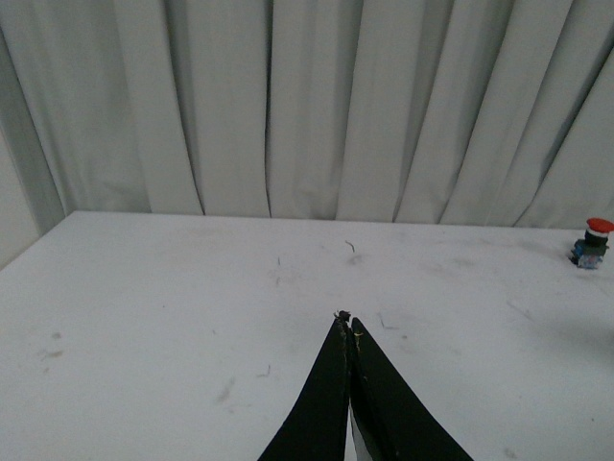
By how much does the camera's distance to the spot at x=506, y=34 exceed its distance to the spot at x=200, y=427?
The spot at x=506, y=34 is farther by 6.0 inches.
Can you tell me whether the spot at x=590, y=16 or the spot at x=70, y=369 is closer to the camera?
The spot at x=70, y=369 sits closer.
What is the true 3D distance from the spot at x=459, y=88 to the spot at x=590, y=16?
Looks like 6.8 inches.
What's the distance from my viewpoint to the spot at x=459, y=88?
Close to 22.0 inches.
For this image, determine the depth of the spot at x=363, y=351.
The camera is 3.3 inches from the spot at x=363, y=351.
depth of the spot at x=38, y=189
Close to 24.6 inches.
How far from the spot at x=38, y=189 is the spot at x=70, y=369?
approx 14.3 inches
